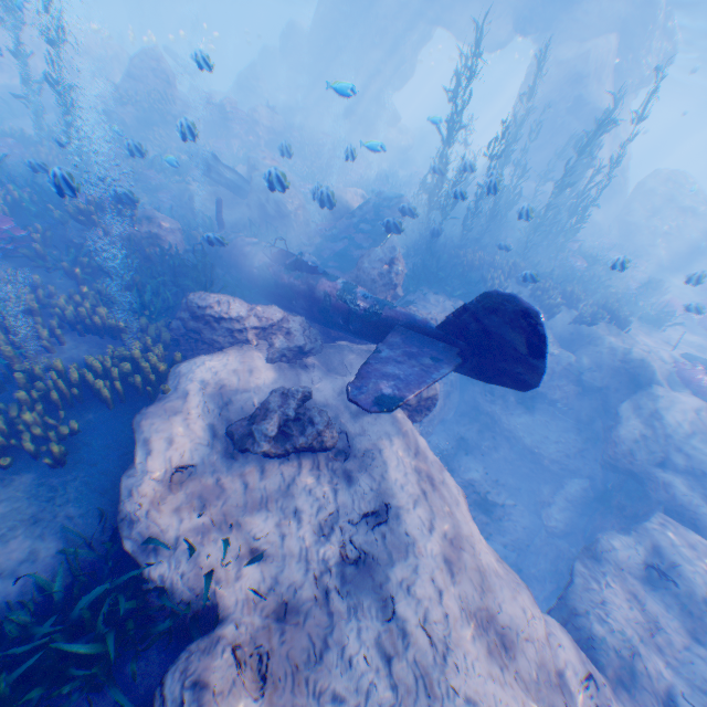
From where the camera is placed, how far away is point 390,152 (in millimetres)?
32062

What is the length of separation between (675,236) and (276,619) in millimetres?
28550

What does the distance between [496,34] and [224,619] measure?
116ft

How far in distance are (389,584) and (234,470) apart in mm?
2886

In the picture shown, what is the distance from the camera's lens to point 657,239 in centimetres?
2123

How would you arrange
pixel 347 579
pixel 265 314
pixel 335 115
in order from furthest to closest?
pixel 335 115 → pixel 265 314 → pixel 347 579

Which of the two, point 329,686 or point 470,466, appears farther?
point 470,466

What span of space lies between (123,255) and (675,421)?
53.9 feet

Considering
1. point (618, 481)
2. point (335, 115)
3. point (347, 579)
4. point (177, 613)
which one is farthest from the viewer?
point (335, 115)

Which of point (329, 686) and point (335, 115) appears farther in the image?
point (335, 115)

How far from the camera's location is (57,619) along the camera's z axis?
3.93 metres

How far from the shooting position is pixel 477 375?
22.5 feet

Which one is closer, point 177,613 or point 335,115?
point 177,613

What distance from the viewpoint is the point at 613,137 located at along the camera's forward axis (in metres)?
23.5

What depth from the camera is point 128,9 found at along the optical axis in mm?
49906

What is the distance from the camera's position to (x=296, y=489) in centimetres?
570

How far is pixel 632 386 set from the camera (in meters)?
12.2

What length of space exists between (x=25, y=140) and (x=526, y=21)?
27.3 metres

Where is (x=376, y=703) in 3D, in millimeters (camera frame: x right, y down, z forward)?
(242, 3734, 3775)

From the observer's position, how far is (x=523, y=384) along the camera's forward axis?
6301 millimetres

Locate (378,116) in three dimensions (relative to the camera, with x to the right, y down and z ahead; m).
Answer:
(2.15, -20.50, 30.58)

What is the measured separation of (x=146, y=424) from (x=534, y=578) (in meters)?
13.9

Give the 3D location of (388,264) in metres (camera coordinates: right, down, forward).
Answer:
(0.97, -2.49, 9.90)
